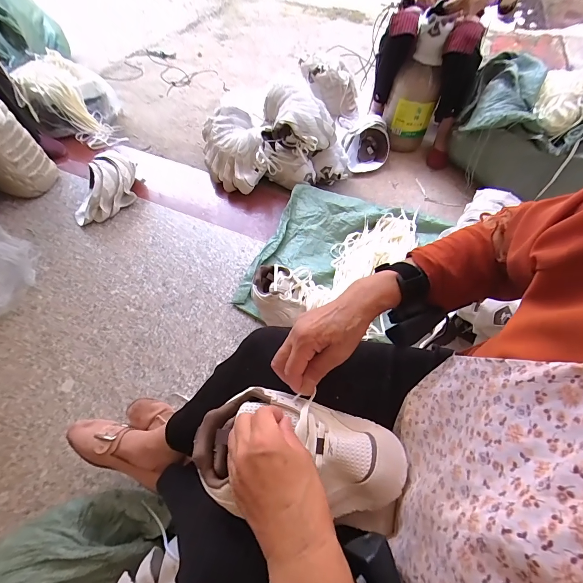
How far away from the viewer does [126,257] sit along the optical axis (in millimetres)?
1026

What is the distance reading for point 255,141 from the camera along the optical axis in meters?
1.059

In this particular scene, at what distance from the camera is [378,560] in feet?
0.797

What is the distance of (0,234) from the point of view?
102.0 centimetres

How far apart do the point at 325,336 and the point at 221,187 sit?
38.07 inches

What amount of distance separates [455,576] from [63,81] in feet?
5.932

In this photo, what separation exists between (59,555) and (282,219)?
953mm

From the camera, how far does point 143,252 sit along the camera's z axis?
3.405 feet

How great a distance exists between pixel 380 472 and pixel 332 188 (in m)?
1.111

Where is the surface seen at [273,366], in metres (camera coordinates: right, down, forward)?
(-0.020, 0.087, 0.364)

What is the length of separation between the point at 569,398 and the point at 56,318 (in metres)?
1.123

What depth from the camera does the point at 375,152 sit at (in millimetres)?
1446

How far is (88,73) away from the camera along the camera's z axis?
1367 mm

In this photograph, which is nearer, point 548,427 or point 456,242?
point 548,427

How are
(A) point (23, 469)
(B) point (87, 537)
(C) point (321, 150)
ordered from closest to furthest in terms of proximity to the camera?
1. (B) point (87, 537)
2. (A) point (23, 469)
3. (C) point (321, 150)

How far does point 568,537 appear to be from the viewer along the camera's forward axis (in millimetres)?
144

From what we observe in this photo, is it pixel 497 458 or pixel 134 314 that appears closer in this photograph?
pixel 497 458

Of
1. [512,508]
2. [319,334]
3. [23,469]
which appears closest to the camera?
[512,508]

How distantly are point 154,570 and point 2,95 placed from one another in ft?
4.603

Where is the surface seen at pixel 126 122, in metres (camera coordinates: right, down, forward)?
(-0.774, -0.790, 1.484)

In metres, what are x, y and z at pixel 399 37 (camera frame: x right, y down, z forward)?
(0.405, -0.953, 1.187)

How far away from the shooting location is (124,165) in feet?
3.623

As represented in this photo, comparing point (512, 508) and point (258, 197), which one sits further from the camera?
point (258, 197)
